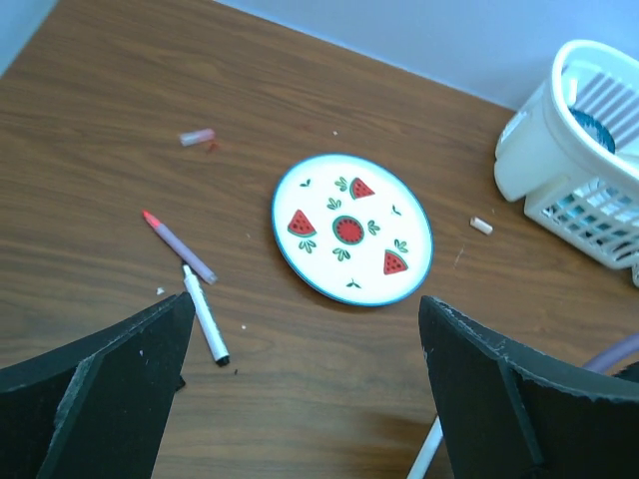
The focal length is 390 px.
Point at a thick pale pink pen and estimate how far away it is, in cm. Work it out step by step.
Location: (172, 239)
Edges: (143, 211), (213, 281)
Apparent size = sqrt((213 - 143)**2 + (281 - 211)**2) = 99 px
Physical size ~ 10.4 cm
Depth = focal length * physical size / apparent size = 390 * 10.4 / 99 = 41.0 cm
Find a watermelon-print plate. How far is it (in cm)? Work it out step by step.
Location: (351, 229)
Edges: (275, 192), (429, 268)
Apparent size = sqrt((429 - 275)**2 + (268 - 192)**2) = 172 px
Physical size ~ 20.5 cm
Depth = focal length * physical size / apparent size = 390 * 20.5 / 172 = 46.5 cm
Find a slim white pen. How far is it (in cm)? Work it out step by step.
Location: (205, 314)
Edges: (184, 265), (224, 364)
Apparent size = sqrt((224 - 184)**2 + (364 - 265)**2) = 107 px
Physical size ~ 10.5 cm
Depth = focal length * physical size / apparent size = 390 * 10.5 / 107 = 38.3 cm
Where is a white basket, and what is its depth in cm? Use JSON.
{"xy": [566, 154], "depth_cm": 48.6}
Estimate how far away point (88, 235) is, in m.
0.375
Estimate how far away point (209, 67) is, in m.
0.534
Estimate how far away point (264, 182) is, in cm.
47.2
